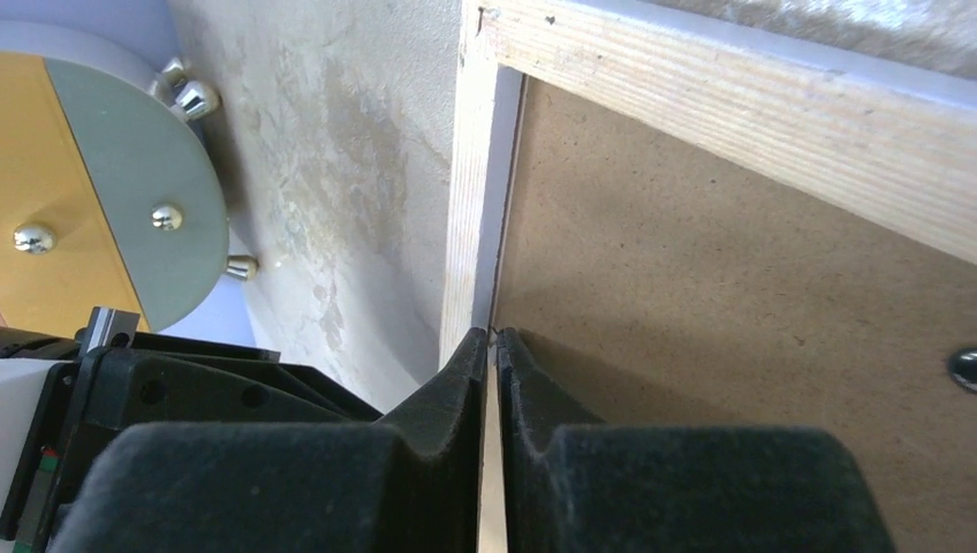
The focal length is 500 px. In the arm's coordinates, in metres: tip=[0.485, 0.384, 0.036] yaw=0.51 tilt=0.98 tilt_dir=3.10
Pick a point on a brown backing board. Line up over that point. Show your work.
Brown backing board: pixel (717, 302)
Spot straight below the gripper: (518, 325)
Error right in the picture ≈ 0.060 m
Error up in the picture ≈ 0.034 m
Picture right, in the arm's axes = (cos(yaw), sin(yaw)) = (cos(0.51), sin(0.51)) = (0.873, 0.488)
Picture up, in the arm's axes = (-sin(yaw), cos(yaw)) = (-0.488, 0.873)
Move = error right × picture right + error up × picture up = 0.060 × (0.873, 0.488) + 0.034 × (-0.488, 0.873) = (0.036, 0.059) m
Goal = tip + move = (0.485, 0.384) + (0.036, 0.059) = (0.521, 0.443) m
Length of the move = √(0.036² + 0.059²) = 0.069 m
Already lined up (within 0.02 m)? 0.069 ≥ 0.02, so no
